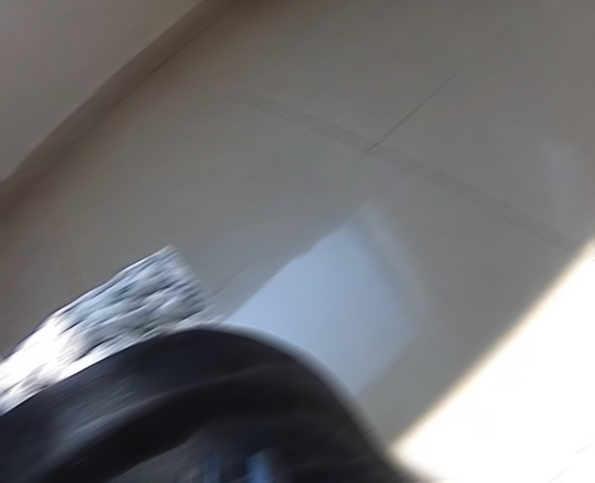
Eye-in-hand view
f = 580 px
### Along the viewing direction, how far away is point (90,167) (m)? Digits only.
1.74

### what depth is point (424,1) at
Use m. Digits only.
1.23

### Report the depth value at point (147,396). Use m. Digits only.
0.20

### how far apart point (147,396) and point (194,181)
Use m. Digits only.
1.09

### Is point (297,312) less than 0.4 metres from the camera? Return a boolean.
False

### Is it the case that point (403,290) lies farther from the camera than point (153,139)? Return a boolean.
False

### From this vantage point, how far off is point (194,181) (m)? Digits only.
1.26

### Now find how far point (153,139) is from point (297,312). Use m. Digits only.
0.94

